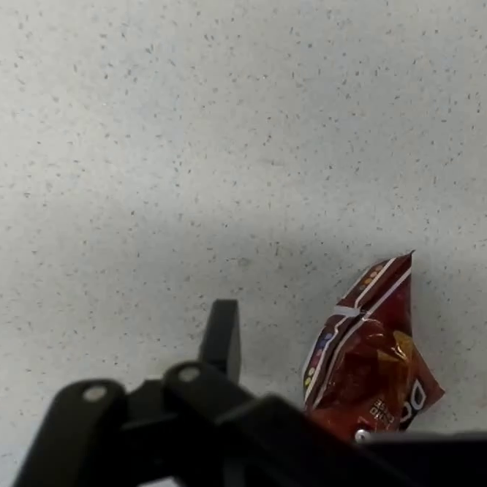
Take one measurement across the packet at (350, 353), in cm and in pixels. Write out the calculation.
Real size: about 7.0 cm
Endpoints: (304, 364), (413, 339)
Apparent size = sqrt((413 - 304)^2 + (364 - 339)^2) = 112 px
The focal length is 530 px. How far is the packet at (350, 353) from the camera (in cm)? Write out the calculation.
Distance from the camera = focal length * real size / apparent size = 530 * 7.0 / 112 = 33.1 cm
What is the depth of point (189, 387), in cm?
10.7
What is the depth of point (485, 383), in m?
0.43
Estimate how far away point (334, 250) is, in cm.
37.7
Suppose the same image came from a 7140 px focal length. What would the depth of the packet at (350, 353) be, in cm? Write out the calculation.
Distance from the camera = focal length * real size / apparent size = 7140 * 7.0 / 112 = 446.2 cm
